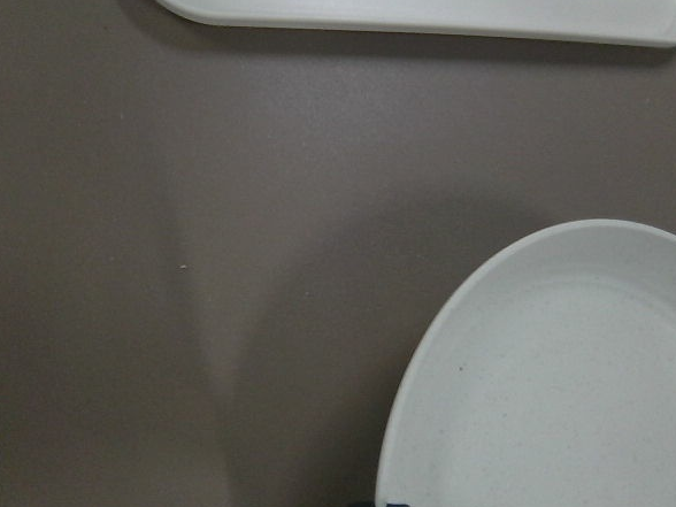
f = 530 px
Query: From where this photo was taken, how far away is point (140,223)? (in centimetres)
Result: That's 20.1 cm.
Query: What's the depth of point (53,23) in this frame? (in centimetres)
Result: 20.4 cm from the camera.
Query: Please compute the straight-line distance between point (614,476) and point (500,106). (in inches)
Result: About 6.6 in, straight-line.
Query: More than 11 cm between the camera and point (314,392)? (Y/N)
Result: Y
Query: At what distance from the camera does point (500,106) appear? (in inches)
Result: It's roughly 10.2 in from the lens.
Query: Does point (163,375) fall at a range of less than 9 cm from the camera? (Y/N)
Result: N
